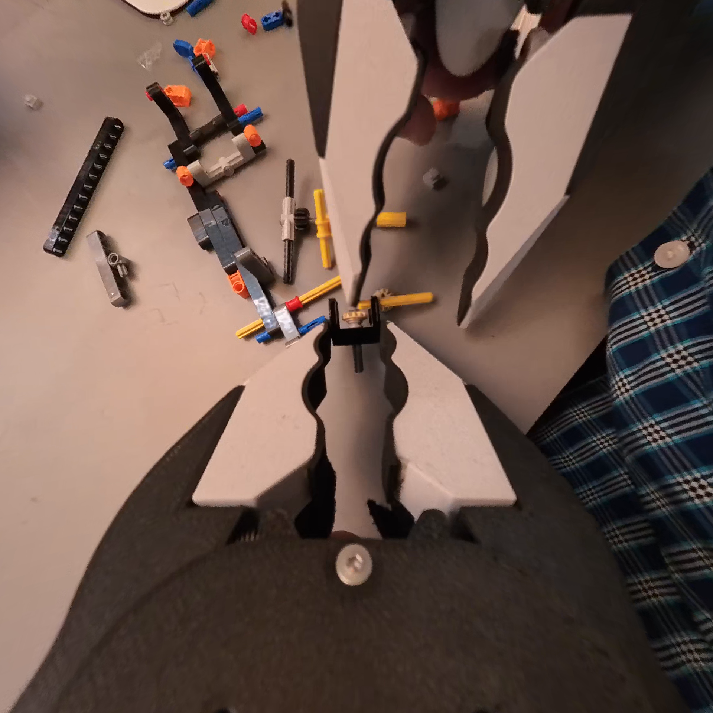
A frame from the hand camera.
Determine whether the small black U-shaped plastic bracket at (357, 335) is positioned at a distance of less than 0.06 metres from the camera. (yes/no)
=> No.
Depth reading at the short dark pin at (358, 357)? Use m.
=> 0.15 metres.
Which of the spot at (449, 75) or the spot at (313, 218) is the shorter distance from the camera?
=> The spot at (449, 75).
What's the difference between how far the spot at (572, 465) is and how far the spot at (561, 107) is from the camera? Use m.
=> 0.08 metres.
